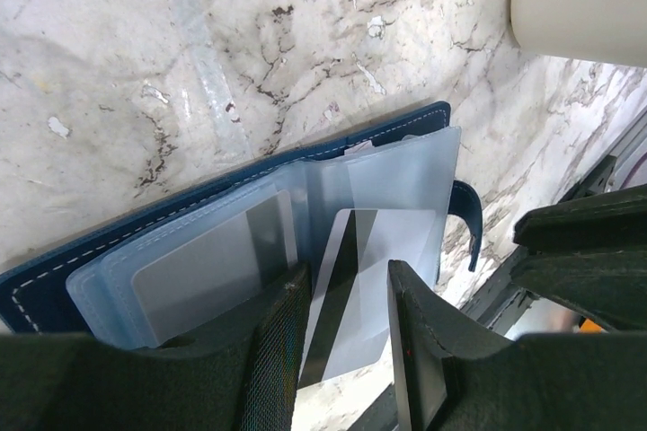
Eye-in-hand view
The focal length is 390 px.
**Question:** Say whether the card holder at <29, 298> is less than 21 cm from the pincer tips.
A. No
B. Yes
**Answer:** B

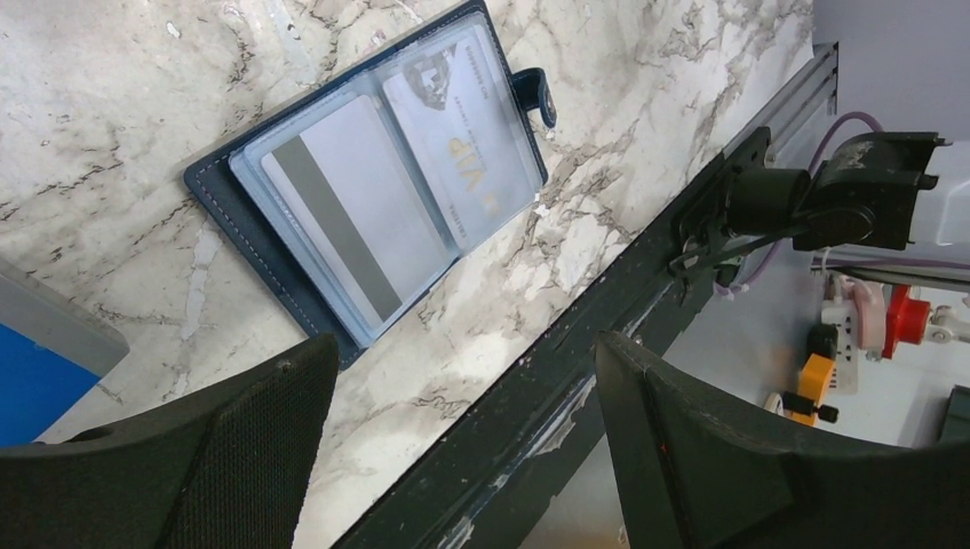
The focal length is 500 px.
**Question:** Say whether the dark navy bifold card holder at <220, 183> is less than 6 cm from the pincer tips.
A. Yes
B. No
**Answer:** B

